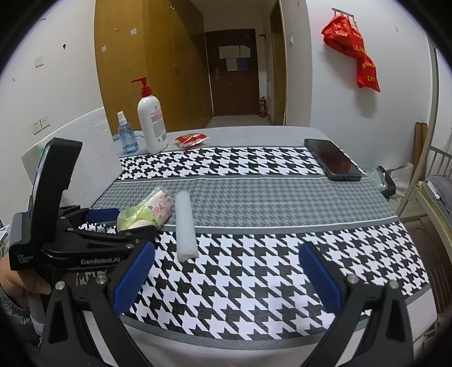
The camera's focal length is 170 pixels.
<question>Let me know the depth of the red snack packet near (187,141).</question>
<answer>Approximately 15.3 inches</answer>
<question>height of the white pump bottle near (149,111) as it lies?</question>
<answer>Approximately 6.0 inches</answer>
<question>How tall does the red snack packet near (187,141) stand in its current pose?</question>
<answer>Approximately 1.1 inches</answer>
